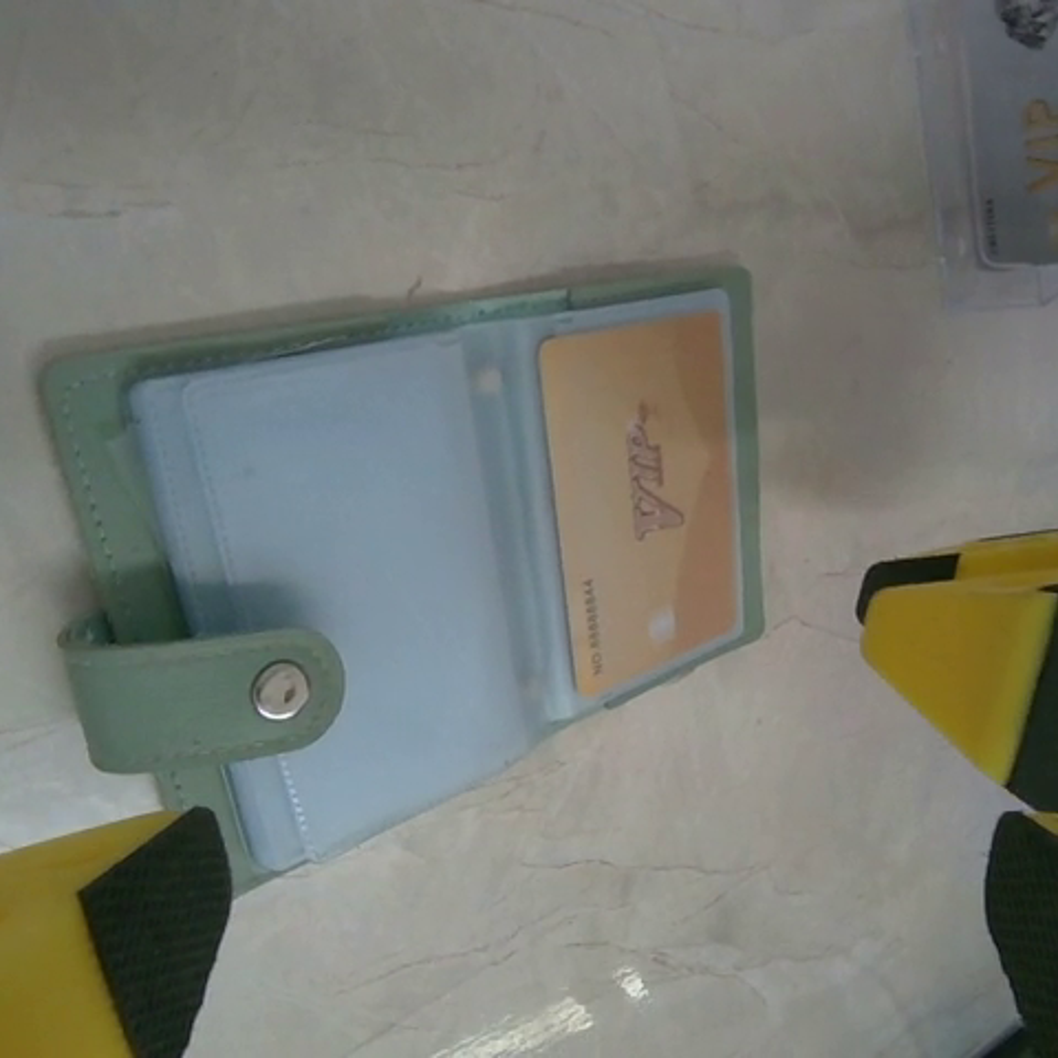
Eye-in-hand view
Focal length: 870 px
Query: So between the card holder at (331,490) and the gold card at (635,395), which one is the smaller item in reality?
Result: the gold card
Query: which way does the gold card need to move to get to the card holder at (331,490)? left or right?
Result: left
